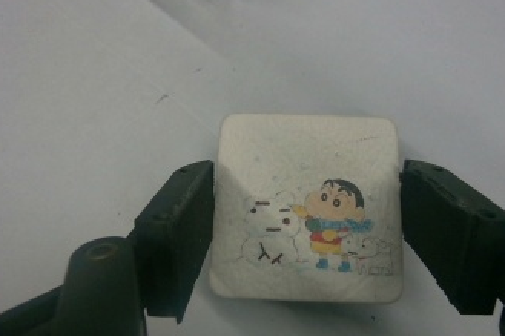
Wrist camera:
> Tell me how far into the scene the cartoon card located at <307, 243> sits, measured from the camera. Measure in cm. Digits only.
8.9
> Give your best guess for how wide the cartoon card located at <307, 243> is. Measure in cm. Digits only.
5.0
